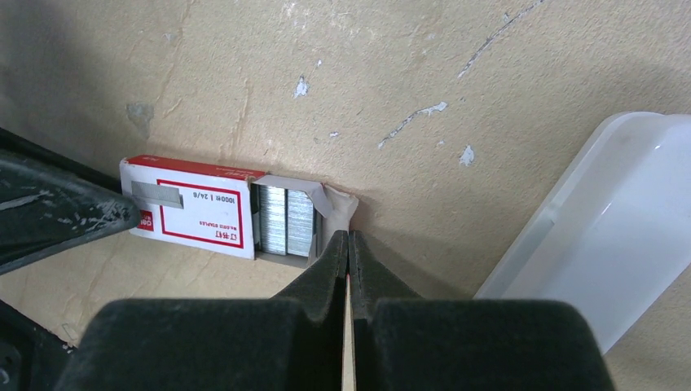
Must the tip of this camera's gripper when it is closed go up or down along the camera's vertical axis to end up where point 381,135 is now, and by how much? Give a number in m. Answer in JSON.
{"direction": "up", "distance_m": 0.041}

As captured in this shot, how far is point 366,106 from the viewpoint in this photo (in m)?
0.14

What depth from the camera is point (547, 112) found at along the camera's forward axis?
0.12 metres

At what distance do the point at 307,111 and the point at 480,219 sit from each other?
8.3 cm

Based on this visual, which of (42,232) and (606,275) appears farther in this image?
(42,232)

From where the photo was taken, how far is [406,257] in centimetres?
15.4

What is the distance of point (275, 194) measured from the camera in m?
0.15

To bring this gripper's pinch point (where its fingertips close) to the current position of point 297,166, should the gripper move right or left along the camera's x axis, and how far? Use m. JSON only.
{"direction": "left", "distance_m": 0.022}

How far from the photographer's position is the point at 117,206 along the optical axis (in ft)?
0.50

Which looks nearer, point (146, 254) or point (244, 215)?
point (244, 215)

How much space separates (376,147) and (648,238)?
91 mm

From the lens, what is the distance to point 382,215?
0.496 ft

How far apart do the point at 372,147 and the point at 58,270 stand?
217 millimetres

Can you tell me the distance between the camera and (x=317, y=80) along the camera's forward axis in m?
0.14

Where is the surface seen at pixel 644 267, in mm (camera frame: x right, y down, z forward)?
(78, 18, 94)

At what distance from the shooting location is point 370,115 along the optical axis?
140mm

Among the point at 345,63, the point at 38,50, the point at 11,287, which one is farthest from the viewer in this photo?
the point at 11,287

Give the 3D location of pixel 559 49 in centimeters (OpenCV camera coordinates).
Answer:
(6.9, -5.1, 11.7)

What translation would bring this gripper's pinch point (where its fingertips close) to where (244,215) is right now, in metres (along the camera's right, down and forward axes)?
(-0.045, -0.009, 0.003)

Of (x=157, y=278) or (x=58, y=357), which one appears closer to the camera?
(x=157, y=278)

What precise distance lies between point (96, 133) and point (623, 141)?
0.734 ft

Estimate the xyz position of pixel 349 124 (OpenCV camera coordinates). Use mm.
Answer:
(-1, -31, 143)

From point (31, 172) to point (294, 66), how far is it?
0.11 m

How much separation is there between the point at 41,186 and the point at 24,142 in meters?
0.04

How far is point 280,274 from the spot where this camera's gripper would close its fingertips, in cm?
4.7

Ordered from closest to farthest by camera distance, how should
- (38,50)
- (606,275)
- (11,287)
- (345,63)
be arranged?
(606,275) → (345,63) → (38,50) → (11,287)

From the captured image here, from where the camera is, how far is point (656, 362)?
13.8 centimetres
